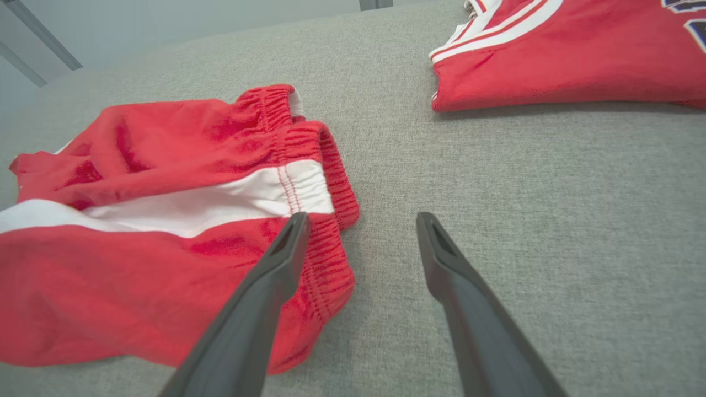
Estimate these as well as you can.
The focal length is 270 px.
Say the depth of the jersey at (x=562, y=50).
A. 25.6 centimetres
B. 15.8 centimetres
B. 15.8 centimetres
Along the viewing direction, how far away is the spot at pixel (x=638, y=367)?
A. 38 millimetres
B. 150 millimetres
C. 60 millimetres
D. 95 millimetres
D. 95 millimetres
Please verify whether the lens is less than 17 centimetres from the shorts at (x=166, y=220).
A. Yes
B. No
A. Yes
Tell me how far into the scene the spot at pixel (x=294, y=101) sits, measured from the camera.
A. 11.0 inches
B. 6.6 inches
B. 6.6 inches
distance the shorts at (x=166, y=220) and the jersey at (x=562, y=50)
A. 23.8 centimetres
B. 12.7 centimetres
A. 23.8 centimetres
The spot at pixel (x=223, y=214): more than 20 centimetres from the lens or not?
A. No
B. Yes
A. No
